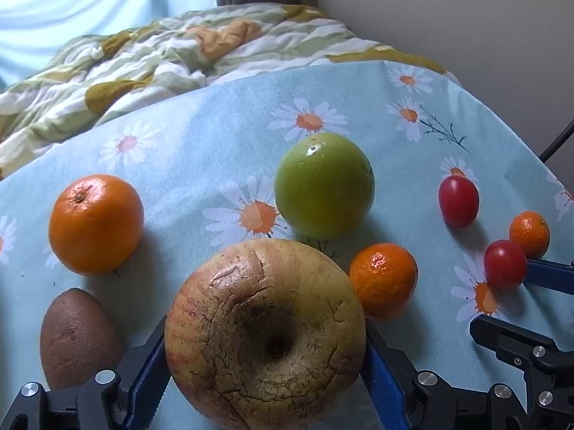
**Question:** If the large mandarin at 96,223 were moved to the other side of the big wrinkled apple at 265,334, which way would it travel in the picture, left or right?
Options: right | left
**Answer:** right

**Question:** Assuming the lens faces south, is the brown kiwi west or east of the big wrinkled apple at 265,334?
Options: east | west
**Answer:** east

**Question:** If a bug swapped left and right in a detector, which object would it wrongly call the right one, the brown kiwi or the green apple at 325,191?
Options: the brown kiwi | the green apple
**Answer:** the brown kiwi

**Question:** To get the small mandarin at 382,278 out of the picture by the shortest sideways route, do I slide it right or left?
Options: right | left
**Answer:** right

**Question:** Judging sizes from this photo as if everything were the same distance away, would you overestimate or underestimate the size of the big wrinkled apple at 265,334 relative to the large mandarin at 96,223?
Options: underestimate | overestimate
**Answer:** overestimate

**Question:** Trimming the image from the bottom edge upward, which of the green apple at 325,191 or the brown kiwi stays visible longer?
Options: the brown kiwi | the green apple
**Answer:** the green apple

